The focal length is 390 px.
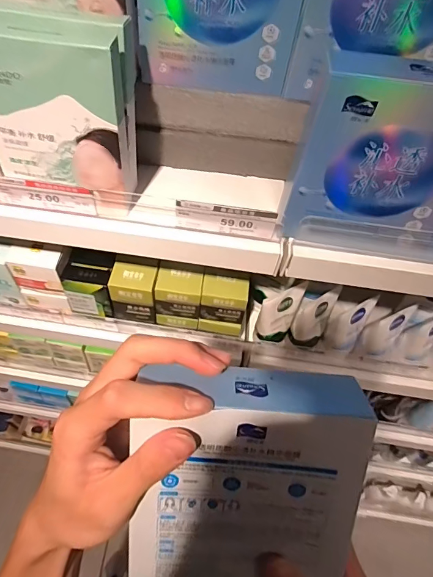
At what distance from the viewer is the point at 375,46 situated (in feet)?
1.054

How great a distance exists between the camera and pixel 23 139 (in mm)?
332

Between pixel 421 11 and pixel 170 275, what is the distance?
15.31 inches

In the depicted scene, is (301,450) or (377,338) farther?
(377,338)

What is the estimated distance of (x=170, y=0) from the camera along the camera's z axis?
12.05 inches

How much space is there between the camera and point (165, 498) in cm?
26.4

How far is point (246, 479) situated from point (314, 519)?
0.179 feet

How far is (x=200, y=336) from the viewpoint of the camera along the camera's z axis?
2.011ft

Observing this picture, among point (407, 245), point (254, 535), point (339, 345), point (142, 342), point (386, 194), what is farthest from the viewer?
point (339, 345)

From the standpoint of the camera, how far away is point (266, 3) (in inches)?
12.04

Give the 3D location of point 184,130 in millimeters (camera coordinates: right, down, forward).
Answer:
(-36, -174, 409)

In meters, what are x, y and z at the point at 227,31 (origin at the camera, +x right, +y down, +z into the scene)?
(0.010, -0.231, 0.325)

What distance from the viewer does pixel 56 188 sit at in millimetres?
373

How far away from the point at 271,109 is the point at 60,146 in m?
0.213

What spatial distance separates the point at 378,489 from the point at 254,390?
130.4cm

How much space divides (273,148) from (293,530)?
342mm

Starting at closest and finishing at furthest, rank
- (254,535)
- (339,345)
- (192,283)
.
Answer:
(254,535) < (192,283) < (339,345)

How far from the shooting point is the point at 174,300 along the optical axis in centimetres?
54.3

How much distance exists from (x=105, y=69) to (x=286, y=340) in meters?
0.471

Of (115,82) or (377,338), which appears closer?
(115,82)

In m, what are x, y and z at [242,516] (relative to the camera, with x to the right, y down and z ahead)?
(0.015, 0.142, 0.269)

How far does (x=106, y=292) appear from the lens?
54.5 cm

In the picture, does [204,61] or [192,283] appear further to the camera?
[192,283]
